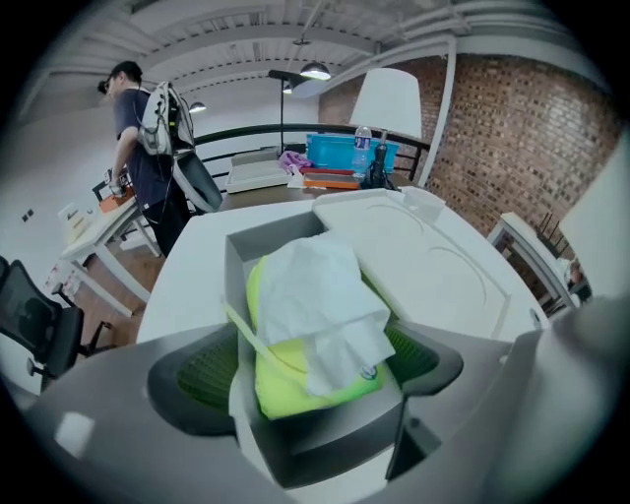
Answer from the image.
Which sits further from the lens, the surface at (360, 161) or the surface at (273, 129)? The surface at (273, 129)
What is the depth value of the surface at (205, 296)? 6.9 inches
which is nearer, the surface at (232, 203) or the surface at (208, 254) The surface at (208, 254)
I'd like the distance from the camera to the surface at (434, 166). 58.3 inches
Give the depth of the surface at (263, 247) relative to the camera. 8.1 inches
Estimate, in the real 3D scene, the distance from the surface at (263, 247) to the surface at (273, 129). 58.4 inches
